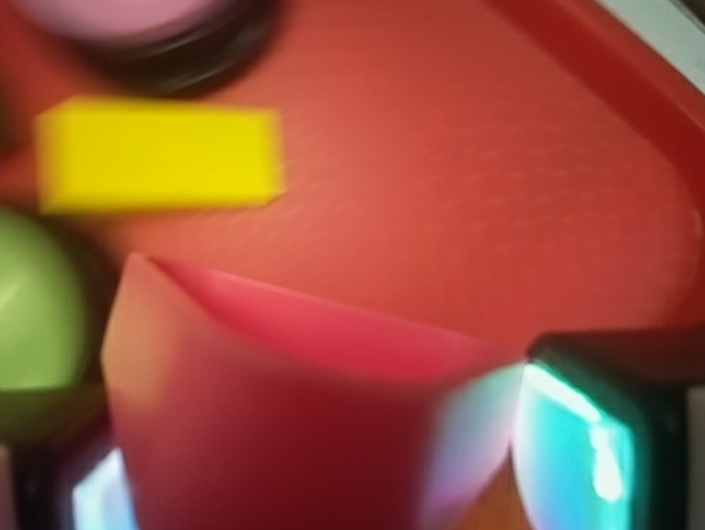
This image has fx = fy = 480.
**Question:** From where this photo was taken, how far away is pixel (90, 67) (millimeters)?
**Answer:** 158 millimeters

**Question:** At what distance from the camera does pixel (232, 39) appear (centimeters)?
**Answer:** 15.6 centimeters

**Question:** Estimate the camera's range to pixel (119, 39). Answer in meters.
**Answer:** 0.140 meters

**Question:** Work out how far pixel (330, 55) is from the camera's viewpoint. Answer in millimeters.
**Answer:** 172 millimeters

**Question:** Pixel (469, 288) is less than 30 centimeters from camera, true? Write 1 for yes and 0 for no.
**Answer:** 1

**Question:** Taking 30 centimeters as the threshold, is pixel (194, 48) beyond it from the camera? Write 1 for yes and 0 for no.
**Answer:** 0

